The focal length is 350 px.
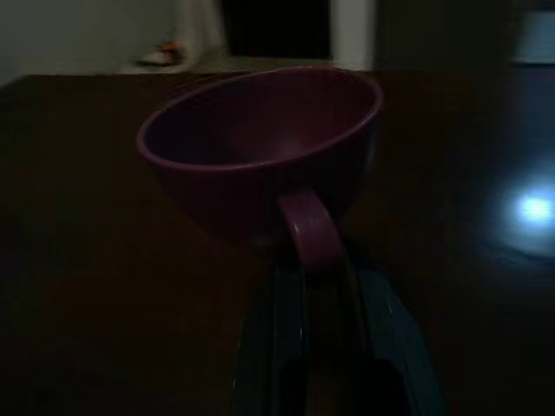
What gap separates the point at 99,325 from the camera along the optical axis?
0.189 metres

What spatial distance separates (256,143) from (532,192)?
185 millimetres

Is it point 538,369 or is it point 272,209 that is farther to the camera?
point 538,369

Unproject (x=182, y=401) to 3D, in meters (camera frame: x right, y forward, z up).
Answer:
(-0.043, 0.153, -0.087)

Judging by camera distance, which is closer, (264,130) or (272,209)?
(272,209)

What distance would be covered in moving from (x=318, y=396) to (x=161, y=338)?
8.4 centimetres

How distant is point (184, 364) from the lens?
0.544 feet

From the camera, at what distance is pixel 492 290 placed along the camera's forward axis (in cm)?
17.9

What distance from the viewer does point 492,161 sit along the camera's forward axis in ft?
0.843

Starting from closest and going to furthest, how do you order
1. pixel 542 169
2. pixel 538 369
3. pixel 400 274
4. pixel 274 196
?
pixel 274 196, pixel 538 369, pixel 400 274, pixel 542 169

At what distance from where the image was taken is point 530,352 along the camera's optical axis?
15.6 cm

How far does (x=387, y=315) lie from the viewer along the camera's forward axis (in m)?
0.075

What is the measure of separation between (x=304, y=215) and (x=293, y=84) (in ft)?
0.319

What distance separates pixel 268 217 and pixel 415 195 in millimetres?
170

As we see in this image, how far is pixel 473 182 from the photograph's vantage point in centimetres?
24.2

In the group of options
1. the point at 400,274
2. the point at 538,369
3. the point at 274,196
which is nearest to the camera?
the point at 274,196

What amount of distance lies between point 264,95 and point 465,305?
0.474ft

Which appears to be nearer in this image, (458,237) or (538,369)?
(538,369)

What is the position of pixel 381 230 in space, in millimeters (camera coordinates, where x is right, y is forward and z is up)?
(64, 221, -16)

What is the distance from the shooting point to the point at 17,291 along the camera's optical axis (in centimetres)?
21.5

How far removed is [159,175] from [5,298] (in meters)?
0.178

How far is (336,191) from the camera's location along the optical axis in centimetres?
10.7

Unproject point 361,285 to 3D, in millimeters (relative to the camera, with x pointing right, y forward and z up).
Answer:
(19, 81, -19)
